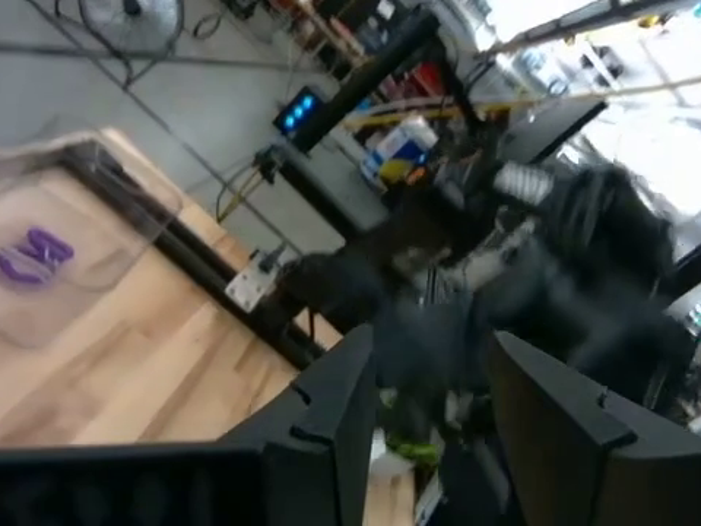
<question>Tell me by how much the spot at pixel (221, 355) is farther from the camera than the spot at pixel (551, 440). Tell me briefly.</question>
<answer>Close to 60 centimeters.</answer>
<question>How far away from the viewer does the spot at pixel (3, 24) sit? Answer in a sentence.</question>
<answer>It's roughly 243 centimeters from the lens.</answer>
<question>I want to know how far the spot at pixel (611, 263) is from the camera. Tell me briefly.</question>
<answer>About 26 centimeters.</answer>
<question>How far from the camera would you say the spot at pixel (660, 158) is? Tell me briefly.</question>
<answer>Depth: 374 centimeters.</answer>
